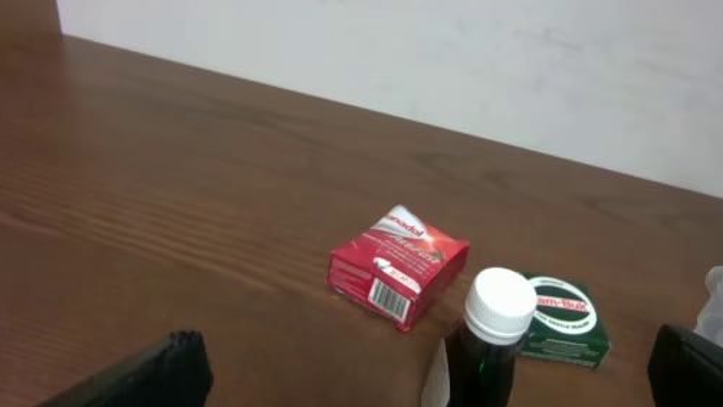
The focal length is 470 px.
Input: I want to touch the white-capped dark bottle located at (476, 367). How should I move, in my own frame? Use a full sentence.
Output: The three-part move needed to put the fingertips on the white-capped dark bottle located at (476, 367) is 1.0 in right, 3.7 in down and 3.3 in forward.
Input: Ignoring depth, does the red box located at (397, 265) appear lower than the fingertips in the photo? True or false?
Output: False.
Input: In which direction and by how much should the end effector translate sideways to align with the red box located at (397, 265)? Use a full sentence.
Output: The lateral move that lines the hand up with the red box located at (397, 265) is 0.6 in left.
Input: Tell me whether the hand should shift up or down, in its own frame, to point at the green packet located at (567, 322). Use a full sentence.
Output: In the gripper's frame, the vertical direction toward the green packet located at (567, 322) is down.
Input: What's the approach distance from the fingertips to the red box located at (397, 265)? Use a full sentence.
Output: Moving straight along its axis, the tool tip reaches the level of the red box located at (397, 265) after 7.5 in.
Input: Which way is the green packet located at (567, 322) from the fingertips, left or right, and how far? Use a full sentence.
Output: Seen from the wrist camera, the green packet located at (567, 322) is offset from the fingertips by 4.0 in right.
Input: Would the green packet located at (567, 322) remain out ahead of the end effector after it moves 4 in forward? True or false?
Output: True
